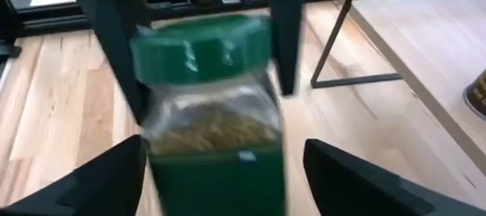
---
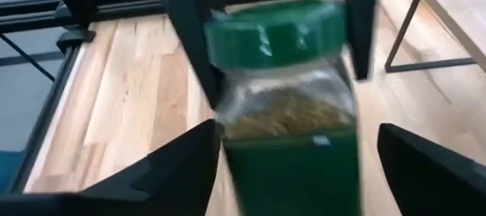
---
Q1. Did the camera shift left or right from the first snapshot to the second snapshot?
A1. left

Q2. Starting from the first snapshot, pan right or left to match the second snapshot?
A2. left

